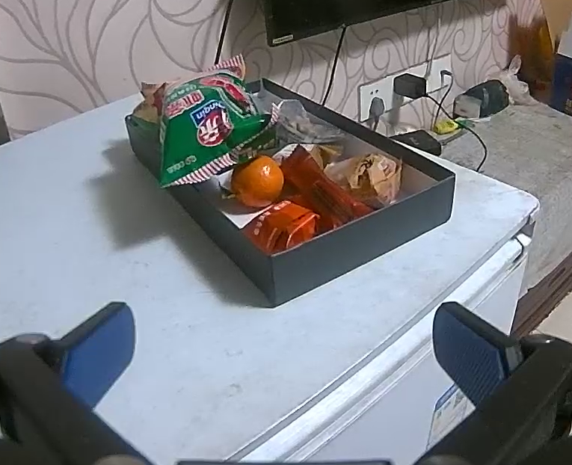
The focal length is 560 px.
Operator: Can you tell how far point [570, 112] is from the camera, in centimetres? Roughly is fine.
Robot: 135 centimetres
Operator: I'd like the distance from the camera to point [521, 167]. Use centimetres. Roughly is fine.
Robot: 117 centimetres
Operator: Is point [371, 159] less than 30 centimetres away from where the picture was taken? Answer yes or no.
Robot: No
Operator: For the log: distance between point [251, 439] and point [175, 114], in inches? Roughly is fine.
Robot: 9 inches
